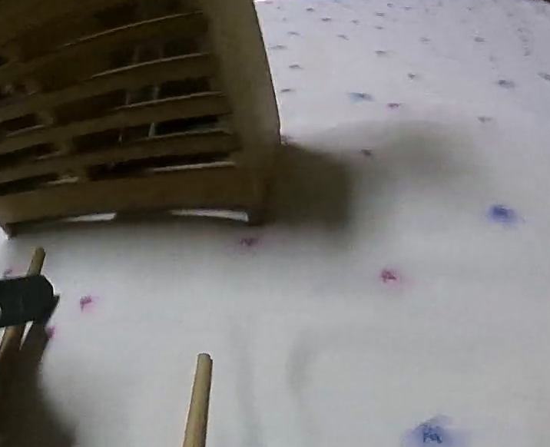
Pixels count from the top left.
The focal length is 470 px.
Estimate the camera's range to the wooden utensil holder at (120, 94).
0.165 metres

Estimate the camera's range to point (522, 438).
0.110 metres

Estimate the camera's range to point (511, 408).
0.118 metres

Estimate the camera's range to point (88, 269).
0.188 metres

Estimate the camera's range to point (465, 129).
0.227 metres

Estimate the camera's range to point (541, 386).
0.121 metres

